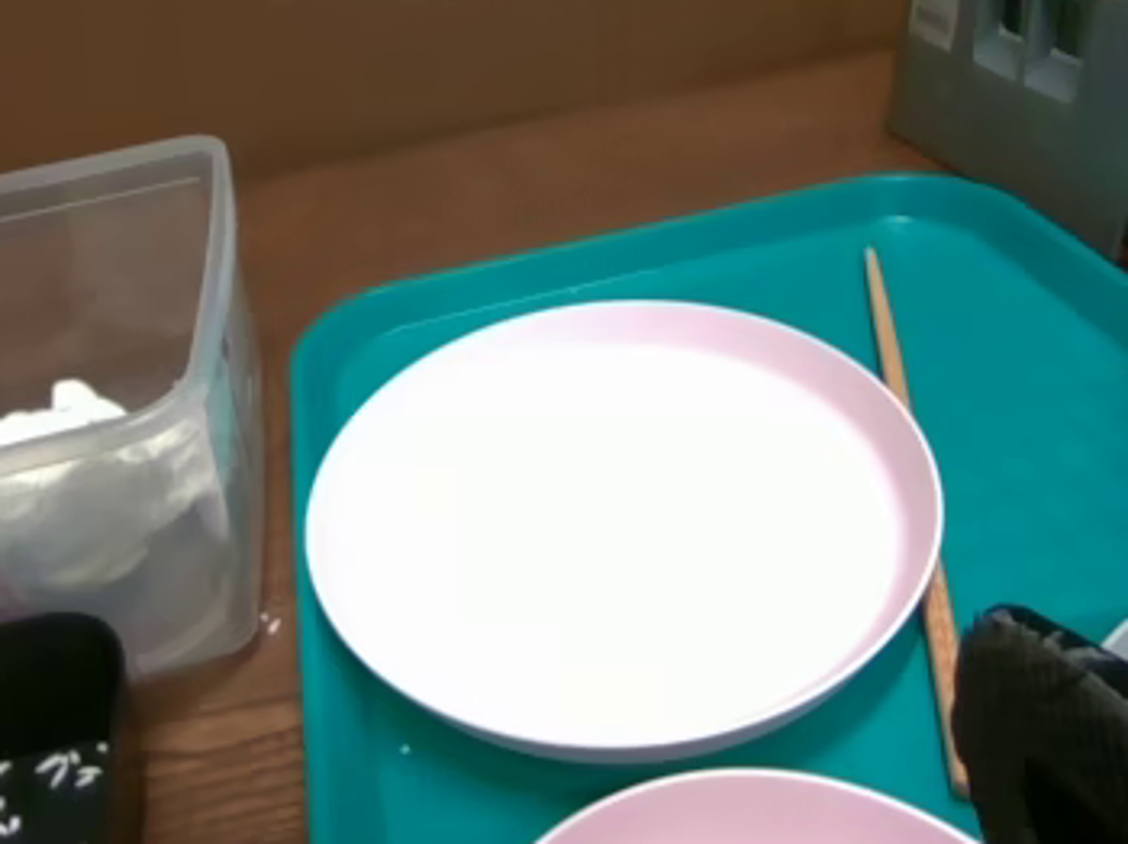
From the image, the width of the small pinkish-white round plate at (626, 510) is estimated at 17.9 cm.
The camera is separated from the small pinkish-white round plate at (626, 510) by 32.9 cm.
